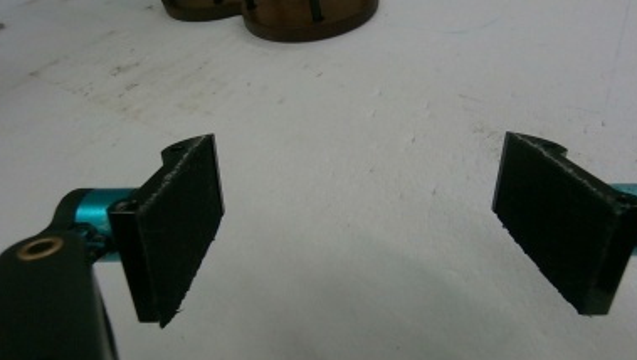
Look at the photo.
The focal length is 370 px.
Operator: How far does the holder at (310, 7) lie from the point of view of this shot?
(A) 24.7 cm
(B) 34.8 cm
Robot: (A)
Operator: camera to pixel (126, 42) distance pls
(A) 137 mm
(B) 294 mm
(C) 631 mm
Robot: (B)
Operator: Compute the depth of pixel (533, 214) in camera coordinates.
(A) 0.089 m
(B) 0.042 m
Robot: (A)
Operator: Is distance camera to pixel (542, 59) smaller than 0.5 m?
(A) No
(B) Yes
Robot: (B)
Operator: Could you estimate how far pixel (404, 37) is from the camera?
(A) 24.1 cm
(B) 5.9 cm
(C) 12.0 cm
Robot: (A)
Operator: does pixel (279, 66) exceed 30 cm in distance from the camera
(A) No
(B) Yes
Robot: (A)
